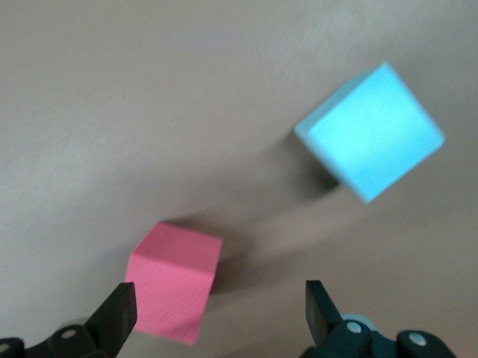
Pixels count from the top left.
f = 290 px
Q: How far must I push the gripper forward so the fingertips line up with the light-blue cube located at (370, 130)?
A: I'd say 0.018m.
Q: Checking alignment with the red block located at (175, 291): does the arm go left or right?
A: Should be left.
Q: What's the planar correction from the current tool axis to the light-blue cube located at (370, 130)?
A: Approximately 0.088m right and 0.088m up.
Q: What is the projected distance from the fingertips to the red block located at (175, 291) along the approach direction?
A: 0.038m along the approach axis.
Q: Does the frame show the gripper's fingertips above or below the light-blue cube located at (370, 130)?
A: In the frame, the gripper's fingertips are below the light-blue cube located at (370, 130).
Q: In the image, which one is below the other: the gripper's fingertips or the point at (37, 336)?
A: In the image, the point at (37, 336) is below the gripper's fingertips.
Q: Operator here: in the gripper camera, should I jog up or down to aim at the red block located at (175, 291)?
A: Direction: down.
